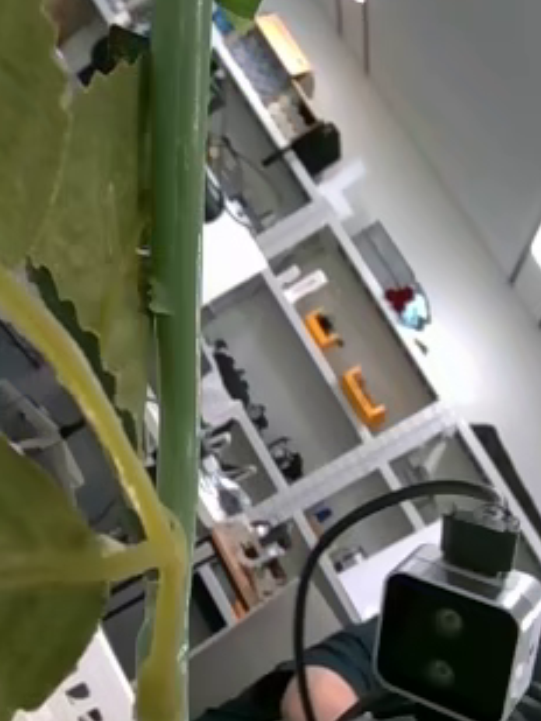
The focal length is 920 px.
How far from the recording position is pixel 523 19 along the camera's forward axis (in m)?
4.138

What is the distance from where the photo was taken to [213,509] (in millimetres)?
2878

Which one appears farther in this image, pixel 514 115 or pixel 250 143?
pixel 250 143

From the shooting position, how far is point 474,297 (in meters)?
5.726

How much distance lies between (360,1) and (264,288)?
176.6 centimetres

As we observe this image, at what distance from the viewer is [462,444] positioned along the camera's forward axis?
549.7cm

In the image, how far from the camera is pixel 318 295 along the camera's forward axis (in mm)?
5842

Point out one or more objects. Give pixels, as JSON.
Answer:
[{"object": "stem", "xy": [171, 456]}]

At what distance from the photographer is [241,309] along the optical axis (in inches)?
234.14

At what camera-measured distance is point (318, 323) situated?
581.2 centimetres

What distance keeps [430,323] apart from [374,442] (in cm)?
81.2

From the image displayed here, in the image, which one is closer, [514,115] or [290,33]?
[514,115]

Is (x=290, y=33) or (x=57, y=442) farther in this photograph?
(x=290, y=33)

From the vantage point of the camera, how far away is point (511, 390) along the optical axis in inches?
219.92

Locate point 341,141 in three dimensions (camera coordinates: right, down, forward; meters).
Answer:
(0.436, -1.385, 6.025)

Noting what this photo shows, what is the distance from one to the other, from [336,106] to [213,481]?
376.7cm

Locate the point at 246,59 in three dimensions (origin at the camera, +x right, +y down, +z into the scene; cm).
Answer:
(-17.6, -197.5, 620.7)

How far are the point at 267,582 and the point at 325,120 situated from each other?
3748mm
